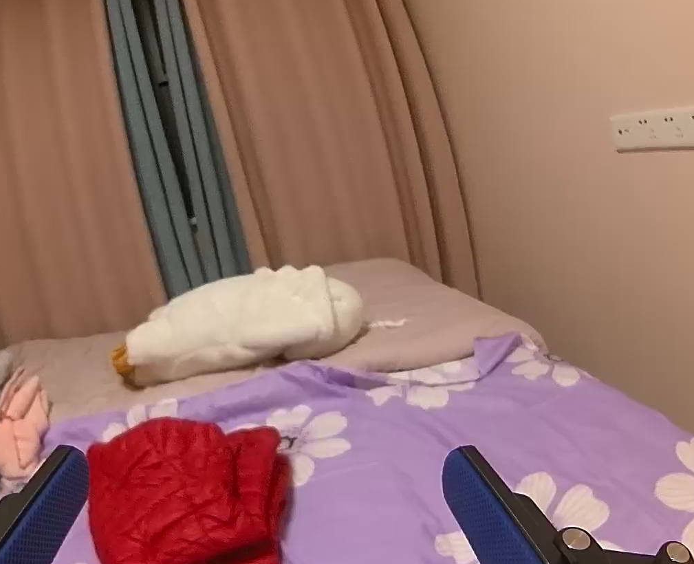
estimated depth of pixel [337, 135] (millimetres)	1595
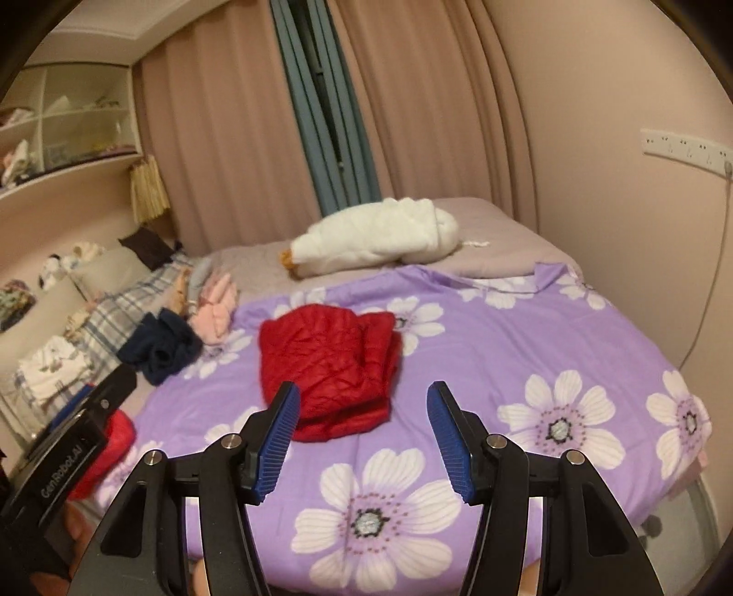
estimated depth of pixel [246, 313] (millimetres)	883
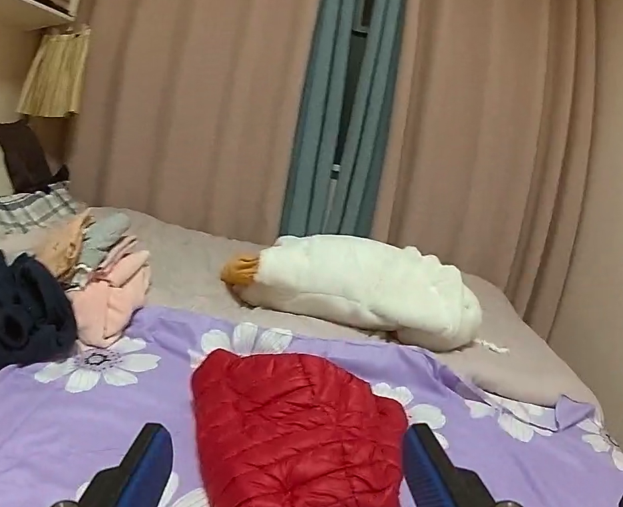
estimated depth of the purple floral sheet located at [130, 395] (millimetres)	596
